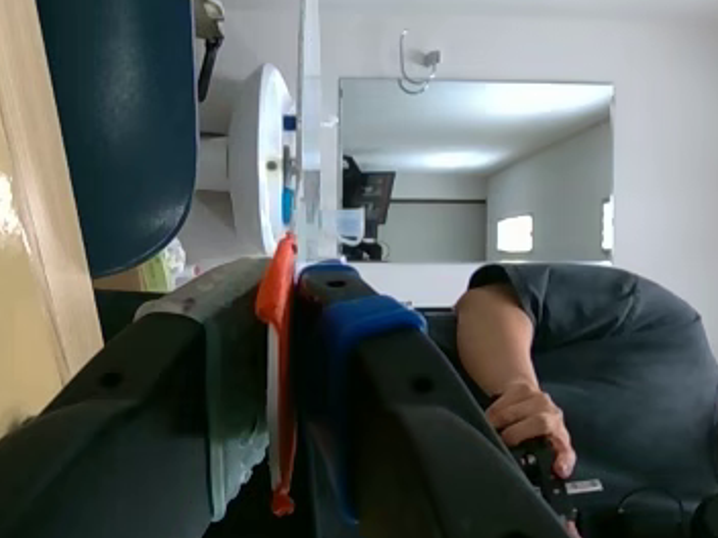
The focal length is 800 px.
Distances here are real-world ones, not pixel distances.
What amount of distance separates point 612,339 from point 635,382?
6.5cm

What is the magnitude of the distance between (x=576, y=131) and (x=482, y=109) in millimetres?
384

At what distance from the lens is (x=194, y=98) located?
2.011 ft

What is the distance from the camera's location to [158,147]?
0.602 metres

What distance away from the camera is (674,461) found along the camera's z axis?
1.077 m

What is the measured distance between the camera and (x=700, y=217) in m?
2.696

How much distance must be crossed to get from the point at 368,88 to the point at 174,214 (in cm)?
220.0

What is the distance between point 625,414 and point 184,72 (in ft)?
2.487

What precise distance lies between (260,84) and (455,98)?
0.763 metres

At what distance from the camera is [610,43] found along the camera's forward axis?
8.850ft

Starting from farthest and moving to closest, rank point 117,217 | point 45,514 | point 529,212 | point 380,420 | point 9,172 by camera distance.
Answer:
point 529,212 → point 117,217 → point 9,172 → point 380,420 → point 45,514

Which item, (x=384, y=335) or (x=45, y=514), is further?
(x=384, y=335)

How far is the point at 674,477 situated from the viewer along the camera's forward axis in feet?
3.537

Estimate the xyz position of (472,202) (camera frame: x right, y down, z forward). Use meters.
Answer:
(0.454, -0.266, 3.199)

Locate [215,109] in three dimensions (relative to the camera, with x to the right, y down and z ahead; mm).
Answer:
(-479, -535, 2671)

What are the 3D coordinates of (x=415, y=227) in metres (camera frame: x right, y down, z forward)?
(0.223, -0.166, 3.177)

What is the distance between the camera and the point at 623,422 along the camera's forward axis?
106.4cm

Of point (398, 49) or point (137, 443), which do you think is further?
point (398, 49)

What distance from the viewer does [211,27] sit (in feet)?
7.656

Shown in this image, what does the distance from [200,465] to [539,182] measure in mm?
3249

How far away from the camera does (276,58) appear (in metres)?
2.702

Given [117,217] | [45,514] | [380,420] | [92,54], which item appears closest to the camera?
[45,514]
